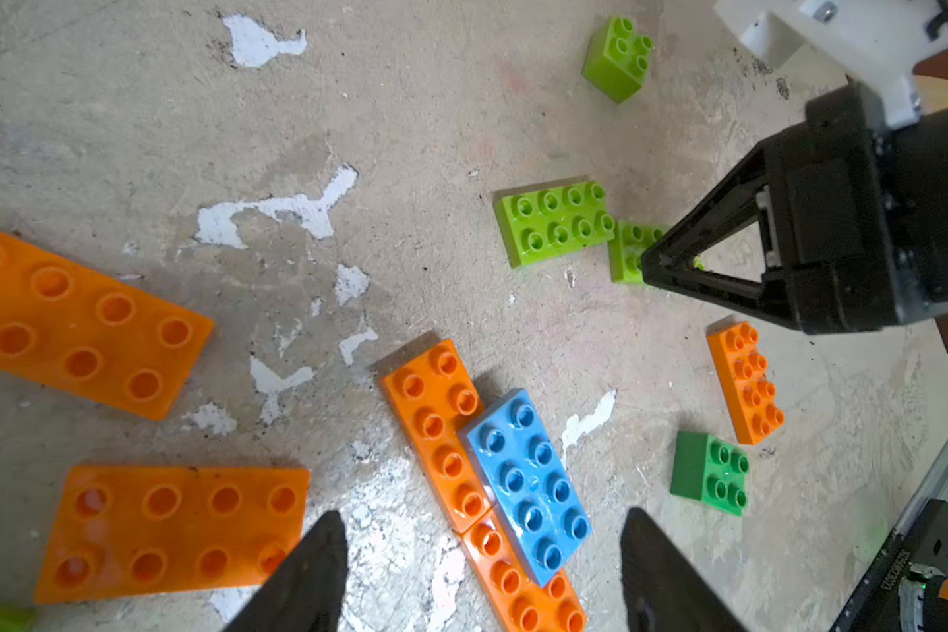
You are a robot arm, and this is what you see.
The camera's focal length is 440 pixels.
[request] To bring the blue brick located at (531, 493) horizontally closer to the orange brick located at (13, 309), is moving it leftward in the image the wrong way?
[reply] no
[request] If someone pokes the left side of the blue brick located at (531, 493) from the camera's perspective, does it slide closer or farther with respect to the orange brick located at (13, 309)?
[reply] farther
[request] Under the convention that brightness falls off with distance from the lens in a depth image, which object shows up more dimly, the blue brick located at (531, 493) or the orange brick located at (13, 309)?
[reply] the blue brick
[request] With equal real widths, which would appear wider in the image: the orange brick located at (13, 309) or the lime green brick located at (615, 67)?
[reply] the orange brick
